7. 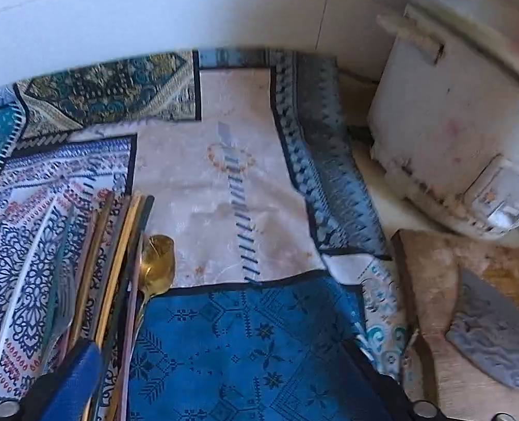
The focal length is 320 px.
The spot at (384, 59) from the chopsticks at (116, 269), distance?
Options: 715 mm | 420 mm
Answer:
420 mm
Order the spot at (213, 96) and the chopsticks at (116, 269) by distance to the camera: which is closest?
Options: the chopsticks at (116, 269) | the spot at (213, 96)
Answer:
the chopsticks at (116, 269)
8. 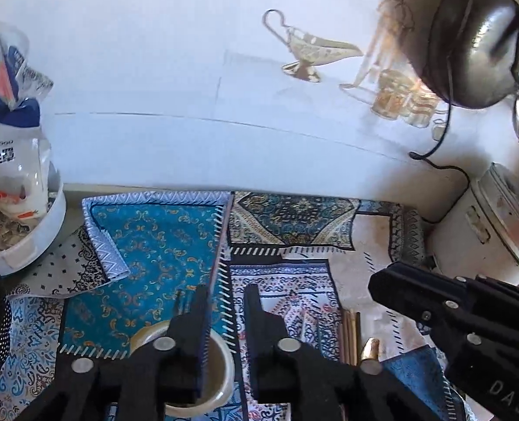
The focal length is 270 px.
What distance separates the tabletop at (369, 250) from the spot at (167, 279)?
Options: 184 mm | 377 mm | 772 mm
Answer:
377 mm
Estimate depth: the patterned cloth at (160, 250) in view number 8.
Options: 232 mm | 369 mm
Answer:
369 mm
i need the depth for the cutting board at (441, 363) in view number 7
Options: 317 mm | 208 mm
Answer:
208 mm
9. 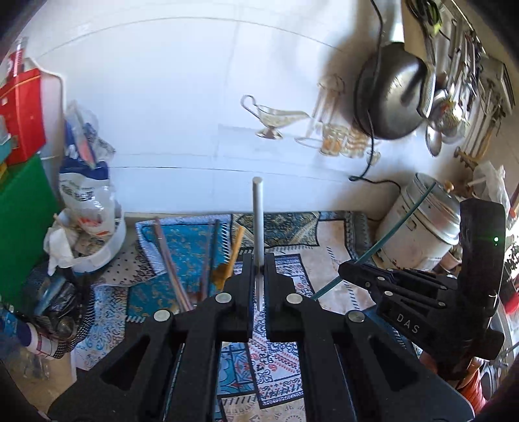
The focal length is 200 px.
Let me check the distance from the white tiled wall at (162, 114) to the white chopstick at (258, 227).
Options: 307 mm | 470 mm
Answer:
307 mm
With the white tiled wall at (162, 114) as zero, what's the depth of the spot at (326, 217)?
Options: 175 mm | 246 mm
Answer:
246 mm
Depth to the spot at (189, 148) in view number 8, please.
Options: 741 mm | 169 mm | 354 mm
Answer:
354 mm
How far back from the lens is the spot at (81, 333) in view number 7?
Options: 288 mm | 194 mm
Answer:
194 mm
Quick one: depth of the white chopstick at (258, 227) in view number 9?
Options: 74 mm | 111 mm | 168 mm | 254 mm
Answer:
111 mm
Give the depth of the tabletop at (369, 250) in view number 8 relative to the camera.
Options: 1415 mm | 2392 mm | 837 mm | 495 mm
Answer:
495 mm
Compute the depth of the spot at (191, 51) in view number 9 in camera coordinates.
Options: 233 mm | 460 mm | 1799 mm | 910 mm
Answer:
233 mm
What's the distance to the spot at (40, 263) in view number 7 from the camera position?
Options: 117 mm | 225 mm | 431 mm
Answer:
225 mm
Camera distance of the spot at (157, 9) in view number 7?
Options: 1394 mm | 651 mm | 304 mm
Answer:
304 mm
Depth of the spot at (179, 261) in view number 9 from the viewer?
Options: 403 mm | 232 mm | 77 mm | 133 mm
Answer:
403 mm
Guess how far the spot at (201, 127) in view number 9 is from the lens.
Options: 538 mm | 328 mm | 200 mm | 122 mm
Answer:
328 mm
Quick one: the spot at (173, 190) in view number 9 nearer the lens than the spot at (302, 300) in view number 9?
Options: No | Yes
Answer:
No
